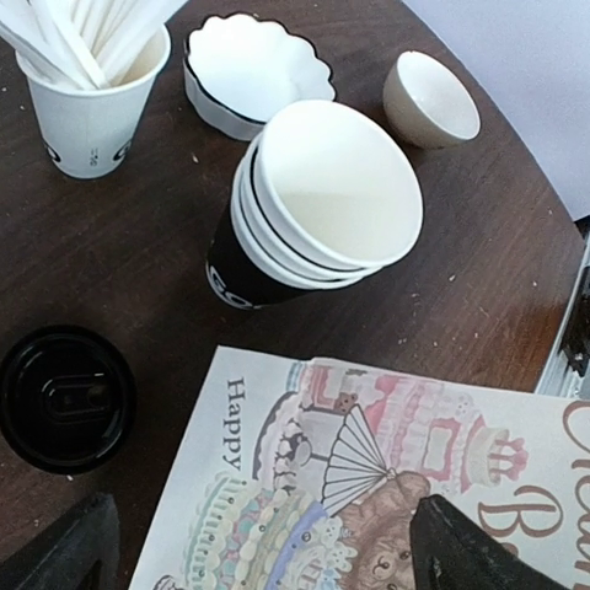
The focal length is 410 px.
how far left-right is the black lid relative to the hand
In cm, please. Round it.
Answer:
Left by 13 cm.
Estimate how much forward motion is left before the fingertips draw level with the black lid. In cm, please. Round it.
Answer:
13 cm.
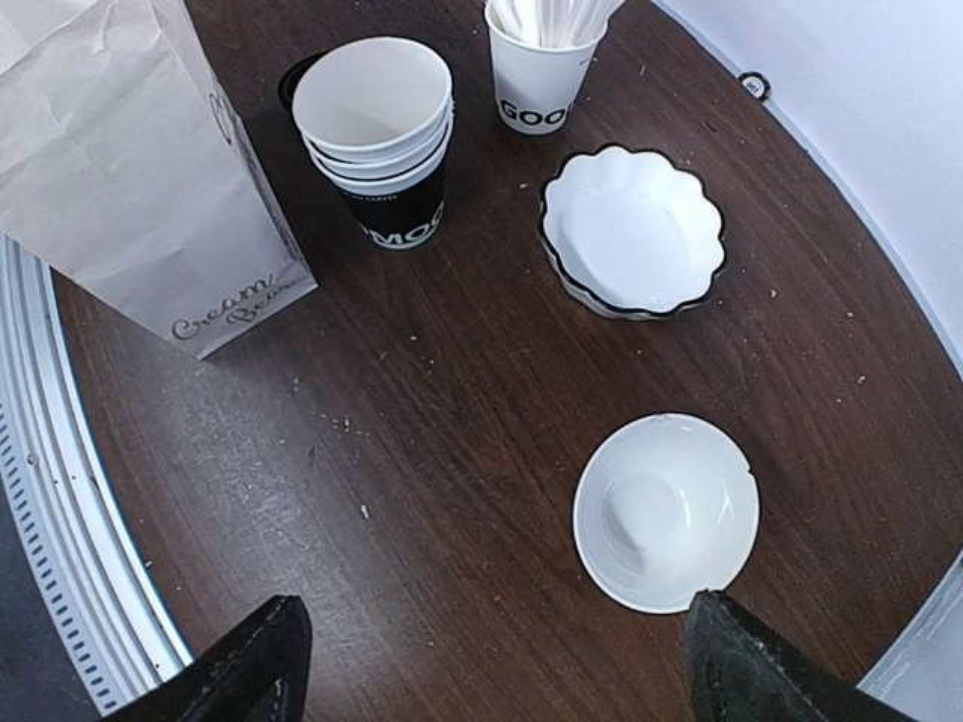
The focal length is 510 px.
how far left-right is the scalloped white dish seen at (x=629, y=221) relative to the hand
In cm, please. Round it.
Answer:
Right by 11 cm.
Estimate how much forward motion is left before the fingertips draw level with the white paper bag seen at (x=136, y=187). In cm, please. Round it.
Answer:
13 cm.
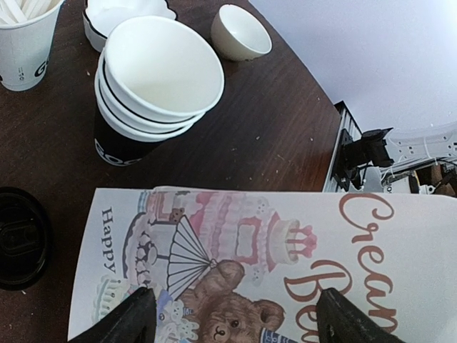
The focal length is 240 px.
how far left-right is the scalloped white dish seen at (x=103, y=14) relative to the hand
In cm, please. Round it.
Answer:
Left by 19 cm.
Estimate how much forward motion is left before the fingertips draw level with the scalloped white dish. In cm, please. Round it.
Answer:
26 cm.
